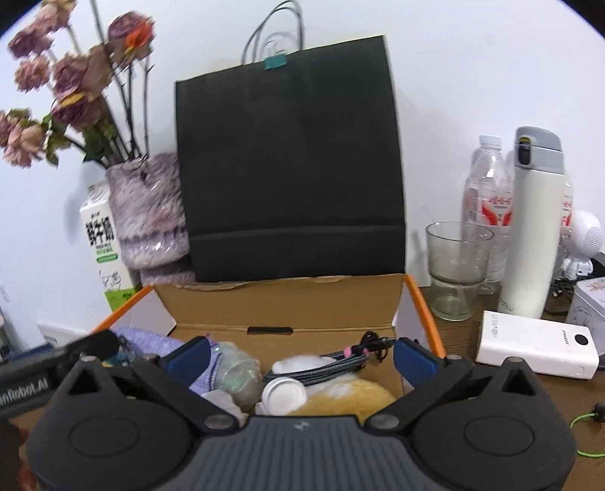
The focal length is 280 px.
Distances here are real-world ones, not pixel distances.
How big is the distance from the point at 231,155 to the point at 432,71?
302 mm

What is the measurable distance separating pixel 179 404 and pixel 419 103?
1.371ft

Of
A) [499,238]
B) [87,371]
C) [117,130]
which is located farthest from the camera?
[499,238]

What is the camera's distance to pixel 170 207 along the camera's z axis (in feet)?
1.098

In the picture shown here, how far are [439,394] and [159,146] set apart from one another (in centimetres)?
49.0

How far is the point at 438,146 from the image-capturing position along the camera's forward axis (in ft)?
1.105

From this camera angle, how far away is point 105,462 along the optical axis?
34mm

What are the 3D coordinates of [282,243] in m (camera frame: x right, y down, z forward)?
(-0.023, -0.033, 0.313)

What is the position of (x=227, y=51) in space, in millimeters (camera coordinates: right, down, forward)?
(-116, -336, 317)

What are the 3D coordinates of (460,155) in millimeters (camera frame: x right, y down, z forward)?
(227, -170, 334)

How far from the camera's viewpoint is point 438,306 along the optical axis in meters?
0.326

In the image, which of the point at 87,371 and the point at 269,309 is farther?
the point at 269,309

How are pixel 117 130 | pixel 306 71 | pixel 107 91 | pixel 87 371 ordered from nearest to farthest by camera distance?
pixel 87 371
pixel 306 71
pixel 117 130
pixel 107 91

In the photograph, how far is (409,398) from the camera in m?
0.066

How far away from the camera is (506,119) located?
0.292 meters

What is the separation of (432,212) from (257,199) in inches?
9.98

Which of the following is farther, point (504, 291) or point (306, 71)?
point (504, 291)

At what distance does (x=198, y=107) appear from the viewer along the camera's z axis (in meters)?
0.272

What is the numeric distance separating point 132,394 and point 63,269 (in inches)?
31.04

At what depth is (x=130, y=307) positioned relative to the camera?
30.0 cm

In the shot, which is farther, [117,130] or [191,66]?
[191,66]

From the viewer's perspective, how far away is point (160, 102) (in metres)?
0.358

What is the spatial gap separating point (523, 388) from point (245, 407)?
0.607 ft
